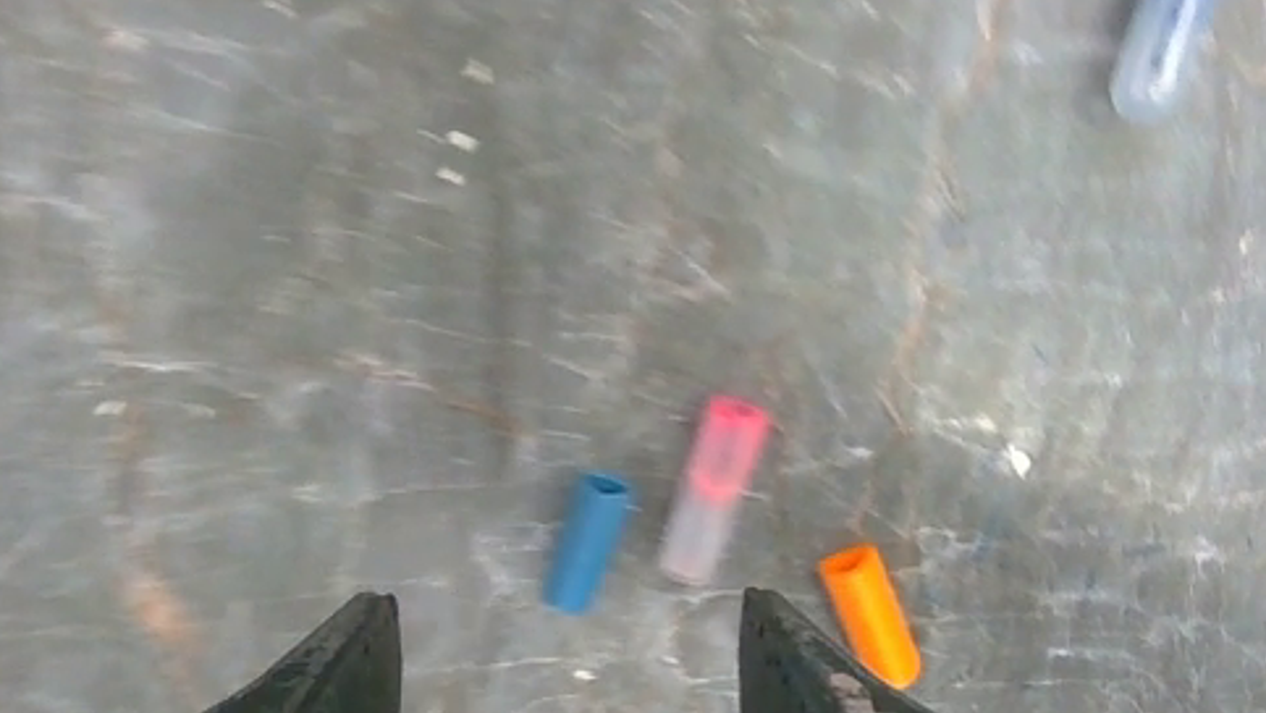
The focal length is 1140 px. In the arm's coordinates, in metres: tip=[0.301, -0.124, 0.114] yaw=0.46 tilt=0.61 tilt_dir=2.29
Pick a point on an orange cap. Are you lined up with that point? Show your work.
Orange cap: at (853, 572)
Spot straight below the gripper: (650, 424)
Error right in the image ≈ 0.043 m
Error up in the image ≈ -0.029 m
Image right, in the arm's axes = (cos(yaw), sin(yaw)) = (cos(0.46), sin(0.46)) = (0.896, 0.444)
Image up, in the arm's axes = (-sin(yaw), cos(yaw)) = (-0.444, 0.896)
Move = error right × image right + error up × image up = 0.043 × (0.896, 0.444) + (-0.029) × (-0.444, 0.896) = (0.051, -0.007) m
New position = tip + move = (0.301, -0.124) + (0.051, -0.007) = (0.352, -0.131) m
Length of the move = √(0.051² + (-0.007)²) = 0.051 m
Lined up (within 0.02 m)? 0.051 ≥ 0.02, so no
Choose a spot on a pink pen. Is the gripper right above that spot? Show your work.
Pink pen: at (729, 441)
Spot straight below the gripper: (650, 424)
Error right in the image ≈ 0.017 m
Error up in the image ≈ -0.002 m
Image right, in the arm's axes = (cos(yaw), sin(yaw)) = (cos(0.46), sin(0.46)) = (0.896, 0.444)
Image up, in the arm's axes = (-sin(yaw), cos(yaw)) = (-0.444, 0.896)
Move = error right × image right + error up × image up = 0.017 × (0.896, 0.444) + (-0.002) × (-0.444, 0.896) = (0.016, 0.006) m
New position = tip + move = (0.301, -0.124) + (0.016, 0.006) = (0.317, -0.118) m
Length of the move = √(0.016² + 0.006²) = 0.017 m
Lined up (within 0.02 m)? 0.017 < 0.02, so yes
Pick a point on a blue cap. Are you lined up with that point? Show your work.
Blue cap: at (591, 536)
Spot straight below the gripper: (650, 424)
Error right in the image ≈ -0.012 m
Error up in the image ≈ -0.023 m
Image right, in the arm's axes = (cos(yaw), sin(yaw)) = (cos(0.46), sin(0.46)) = (0.896, 0.444)
Image up, in the arm's axes = (-sin(yaw), cos(yaw)) = (-0.444, 0.896)
Move = error right × image right + error up × image up = -0.012 × (0.896, 0.444) + (-0.023) × (-0.444, 0.896) = (-0.001, -0.026) m
New position = tip + move = (0.301, -0.124) + (-0.001, -0.026) = (0.300, -0.150) m
Length of the move = √((-0.001)² + (-0.026)²) = 0.026 m
Lined up (within 0.02 m)? 0.026 ≥ 0.02, so no
